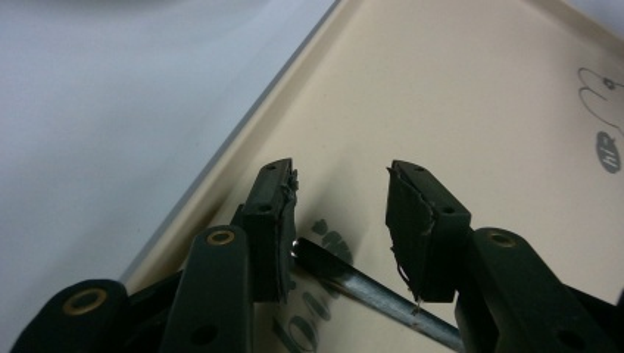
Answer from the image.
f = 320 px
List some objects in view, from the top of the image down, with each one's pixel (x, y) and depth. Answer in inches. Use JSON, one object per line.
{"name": "beige tray", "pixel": [506, 103], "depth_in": 7.2}
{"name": "metal rod", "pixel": [318, 262], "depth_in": 4.3}

